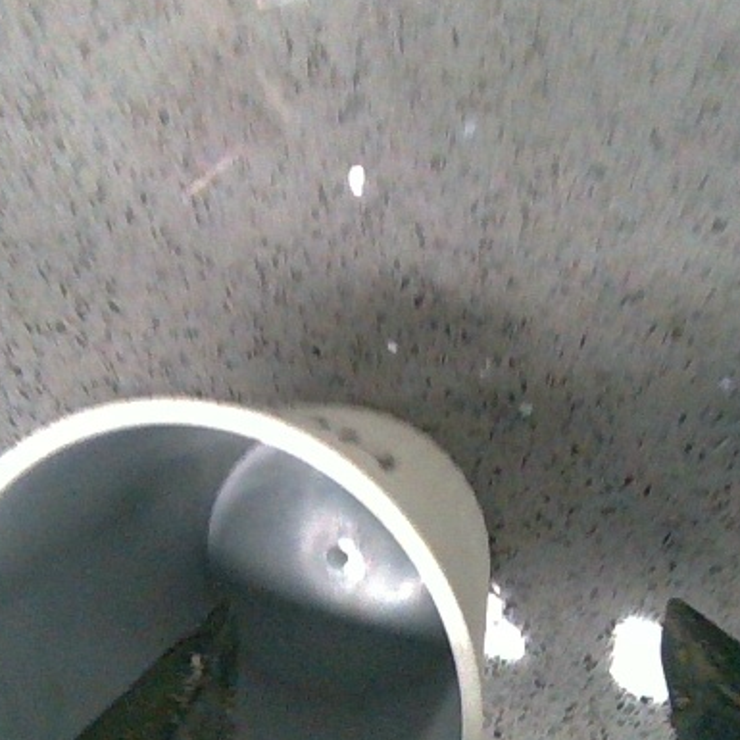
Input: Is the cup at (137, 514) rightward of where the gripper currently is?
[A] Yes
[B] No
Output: B
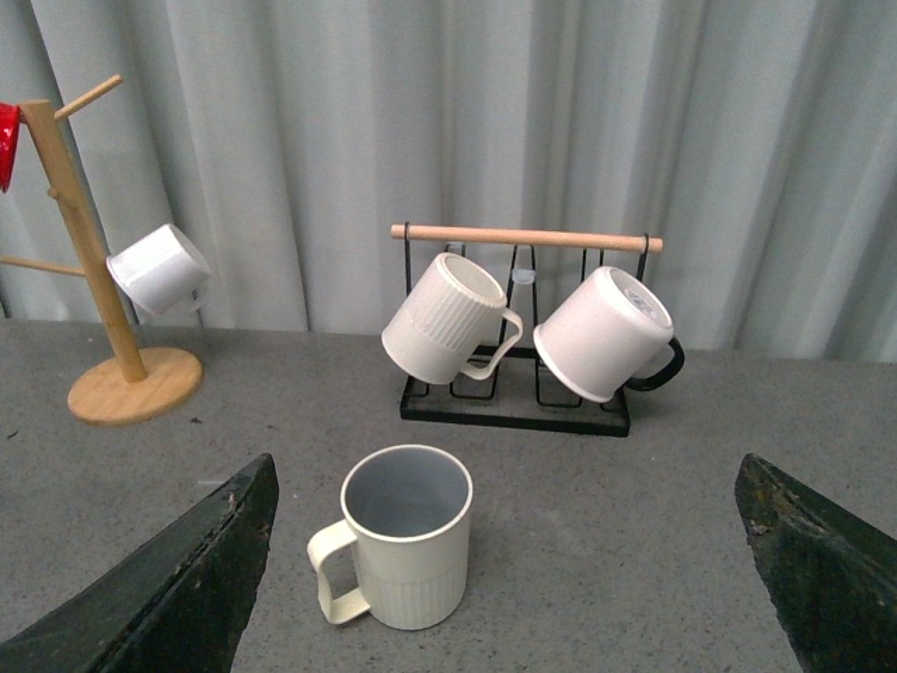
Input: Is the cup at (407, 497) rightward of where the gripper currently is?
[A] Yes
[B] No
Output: B
